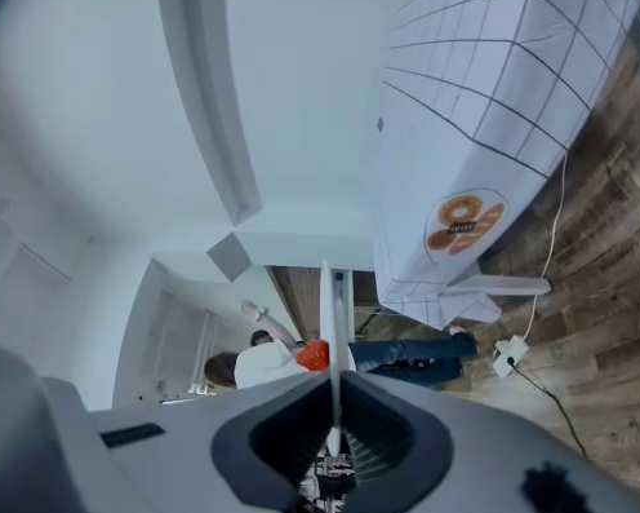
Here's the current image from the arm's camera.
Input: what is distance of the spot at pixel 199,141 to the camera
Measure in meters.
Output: 0.672 meters
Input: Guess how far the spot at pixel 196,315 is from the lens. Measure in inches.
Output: 117.8 inches
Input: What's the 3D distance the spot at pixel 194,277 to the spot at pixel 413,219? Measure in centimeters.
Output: 152.8 centimeters
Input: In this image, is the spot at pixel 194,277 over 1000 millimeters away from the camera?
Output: yes
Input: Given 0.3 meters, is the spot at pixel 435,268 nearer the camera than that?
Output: no
